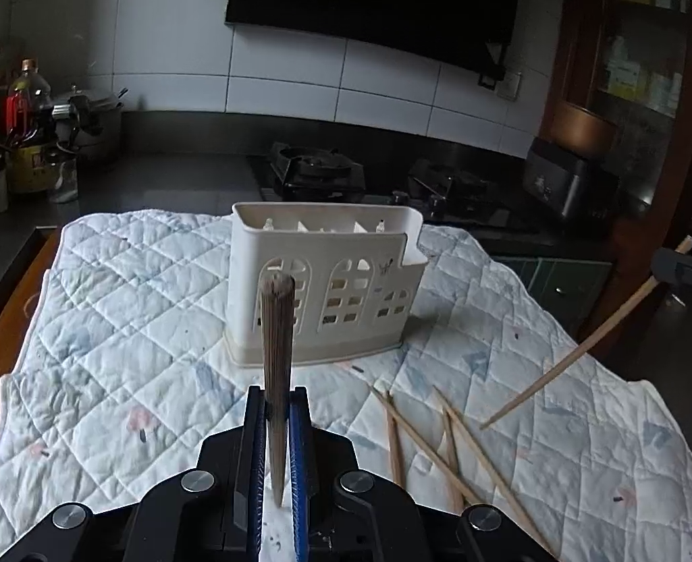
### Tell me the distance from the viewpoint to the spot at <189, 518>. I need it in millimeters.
Estimated at 62 millimeters.

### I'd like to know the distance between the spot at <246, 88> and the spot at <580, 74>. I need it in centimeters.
124.1 centimeters

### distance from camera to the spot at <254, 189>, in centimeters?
Depth: 91.0 centimeters.

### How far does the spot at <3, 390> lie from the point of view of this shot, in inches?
Depth: 10.2 inches.

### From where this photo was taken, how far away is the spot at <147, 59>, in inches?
The camera is 37.2 inches from the spot at <147, 59>.

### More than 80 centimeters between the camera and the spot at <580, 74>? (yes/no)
yes

